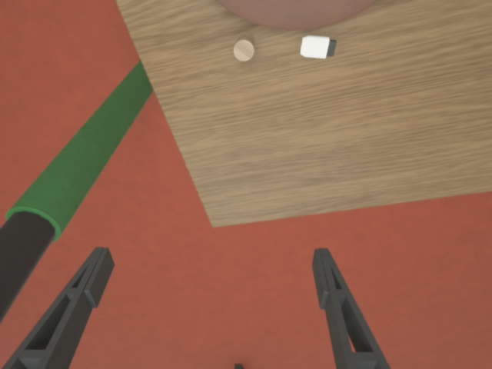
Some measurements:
Question: Depth to the cylinder, please. Answer in a sentence.
Answer: From the lens, the cylinder is about 345 mm away.

Question: In a straight line, how far is the plug from the fingertips? Answer in a sentence.
Answer: Distance from the claw tips to the plug is estimated at 301 mm.

Question: Tell me the distance between the camera and the point at (231, 72). Answer in a sentence.
Answer: Seen from the camera, the point at (231, 72) lies at a depth of 394 mm.

Question: Looking down from my wrist, is the cylinder off to my left?
Answer: nope

Question: Is 600 mm more than the distance from the fingertips to the point at (163, 91)?
Answer: yep

Question: How far sideways must you move the gripper to be aligned with the point at (181, 11)? Answer in a sentence.
Answer: Taken left-right from the claw, the point at (181, 11) is located 58 mm to the left.

